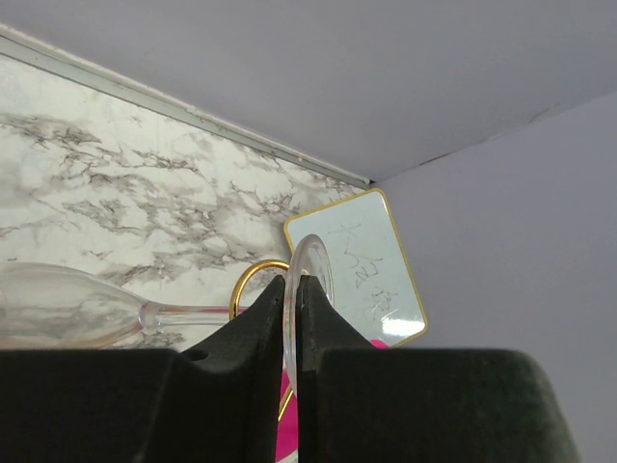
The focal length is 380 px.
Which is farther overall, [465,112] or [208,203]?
[465,112]

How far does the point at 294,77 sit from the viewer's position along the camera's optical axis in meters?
0.576

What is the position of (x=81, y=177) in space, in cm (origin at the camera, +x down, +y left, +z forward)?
(-7.1, 27.7, 44.9)

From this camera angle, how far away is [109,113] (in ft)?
1.627

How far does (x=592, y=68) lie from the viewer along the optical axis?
0.631 meters

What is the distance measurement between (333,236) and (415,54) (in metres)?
0.322

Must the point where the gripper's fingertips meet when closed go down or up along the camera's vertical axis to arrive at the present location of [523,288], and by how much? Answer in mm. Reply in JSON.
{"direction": "down", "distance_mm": 90}

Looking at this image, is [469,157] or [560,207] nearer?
[560,207]

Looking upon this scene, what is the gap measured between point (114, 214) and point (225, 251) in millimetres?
170

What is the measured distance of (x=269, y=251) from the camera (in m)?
0.659

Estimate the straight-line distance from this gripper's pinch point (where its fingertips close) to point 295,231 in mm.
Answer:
520

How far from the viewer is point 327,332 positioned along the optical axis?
3.48 inches

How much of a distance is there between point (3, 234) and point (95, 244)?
8.7cm

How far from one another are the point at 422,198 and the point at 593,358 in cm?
48.0

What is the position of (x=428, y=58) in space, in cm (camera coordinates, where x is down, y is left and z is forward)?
(-26.8, -17.5, 56.5)

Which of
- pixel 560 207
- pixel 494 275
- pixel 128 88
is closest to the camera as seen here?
pixel 128 88

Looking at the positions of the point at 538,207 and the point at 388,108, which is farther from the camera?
the point at 538,207

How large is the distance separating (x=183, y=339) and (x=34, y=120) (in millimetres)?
314

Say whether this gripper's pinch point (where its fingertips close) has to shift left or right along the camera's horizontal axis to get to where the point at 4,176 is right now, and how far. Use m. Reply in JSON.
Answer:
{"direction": "left", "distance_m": 0.314}

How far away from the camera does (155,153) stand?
534mm

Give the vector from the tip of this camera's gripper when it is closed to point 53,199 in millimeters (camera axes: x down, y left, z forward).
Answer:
(-60, 283, 271)

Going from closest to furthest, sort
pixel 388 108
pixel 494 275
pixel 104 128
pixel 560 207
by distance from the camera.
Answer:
1. pixel 104 128
2. pixel 388 108
3. pixel 560 207
4. pixel 494 275

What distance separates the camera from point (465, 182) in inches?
34.77

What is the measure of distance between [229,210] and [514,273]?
23.75 inches

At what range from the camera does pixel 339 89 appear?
0.616 m

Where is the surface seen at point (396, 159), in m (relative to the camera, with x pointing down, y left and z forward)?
(-0.186, -0.205, 0.915)

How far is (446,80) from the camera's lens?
0.624 m
